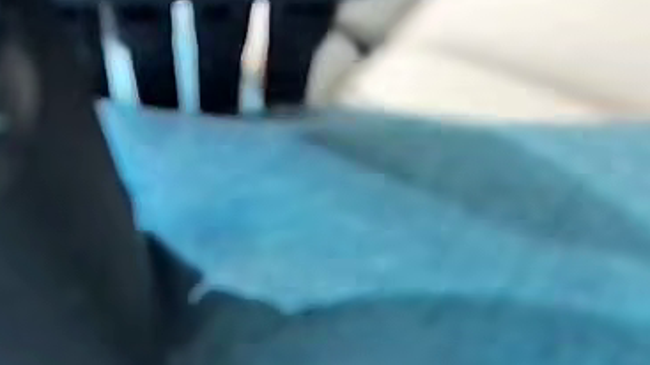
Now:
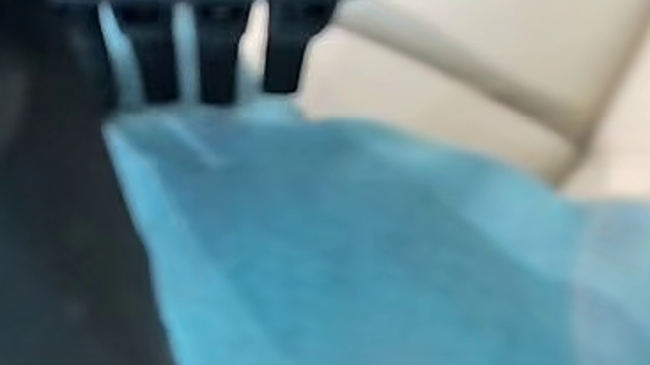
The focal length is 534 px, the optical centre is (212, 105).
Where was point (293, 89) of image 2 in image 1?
moved
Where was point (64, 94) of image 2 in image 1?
on the gripper
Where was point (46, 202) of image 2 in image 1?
on the gripper
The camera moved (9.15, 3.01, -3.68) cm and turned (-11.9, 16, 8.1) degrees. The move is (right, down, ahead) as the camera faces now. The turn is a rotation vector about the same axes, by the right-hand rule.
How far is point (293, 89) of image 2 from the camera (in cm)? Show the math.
Match in image 1: it moved, so can't triangulate
Depth ≈ 12.9 cm
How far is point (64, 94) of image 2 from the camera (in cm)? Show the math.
Match in image 1: it moves with the camera, so can't triangulate
Depth ≈ 7.1 cm
